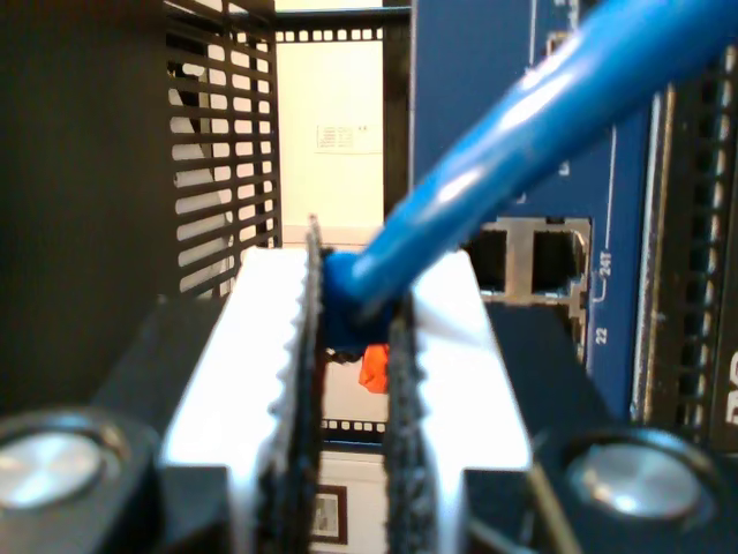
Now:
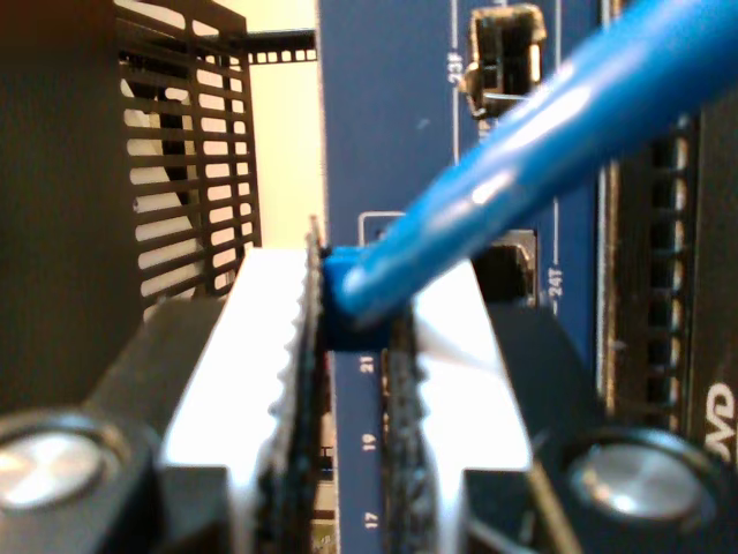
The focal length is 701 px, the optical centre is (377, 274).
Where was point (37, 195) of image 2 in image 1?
[94, 169]
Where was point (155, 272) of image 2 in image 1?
[191, 244]
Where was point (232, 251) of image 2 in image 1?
[253, 227]
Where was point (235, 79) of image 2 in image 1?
[262, 59]
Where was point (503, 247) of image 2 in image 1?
[561, 233]
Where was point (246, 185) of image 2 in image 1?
[268, 163]
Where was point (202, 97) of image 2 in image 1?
[234, 77]
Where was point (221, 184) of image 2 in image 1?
[248, 161]
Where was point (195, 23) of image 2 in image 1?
[230, 6]
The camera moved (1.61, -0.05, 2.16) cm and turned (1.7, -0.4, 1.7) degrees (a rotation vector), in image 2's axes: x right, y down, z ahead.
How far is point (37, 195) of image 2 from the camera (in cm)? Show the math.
Match in image 1: (94, 169)
Lens distortion: small
With the camera's turn undone = (94, 169) rotated by (-1.7, 0.4, -1.7) degrees = (98, 199)
Parallax in x = 98 - 37 = 61 px
Pixels from centre = 98 - 377 = -279 px
Depth = (focal length × move right - pixels from centre × move ahead) / parallax = (701 × 1.61 - (-279) × 2.16) / 61 = (1128.61 - (-602.64)) / 61 = 1731.25 / 61 = 28.4 cm
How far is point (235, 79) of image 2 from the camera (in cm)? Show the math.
Match in image 1: (262, 59)
Lens distortion: small
With the camera's turn undone = (262, 59) rotated by (-1.7, 0.4, -1.7) degrees = (262, 85)
Parallax in x = 262 - 235 = 27 px
Pixels from centre = 262 - 377 = -115 px
Depth = (focal length × move right - pixels from centre × move ahead) / parallax = (701 × 1.61 - (-115) × 2.16) / 27 = (1128.61 - (-248.4)) / 27 = 1377.01 / 27 = 51.0 cm
